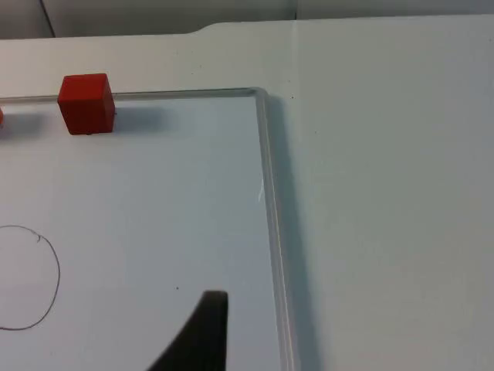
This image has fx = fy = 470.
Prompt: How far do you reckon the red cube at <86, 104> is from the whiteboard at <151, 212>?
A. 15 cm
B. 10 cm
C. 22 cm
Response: A.

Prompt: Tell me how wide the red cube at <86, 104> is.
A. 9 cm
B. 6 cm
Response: B.

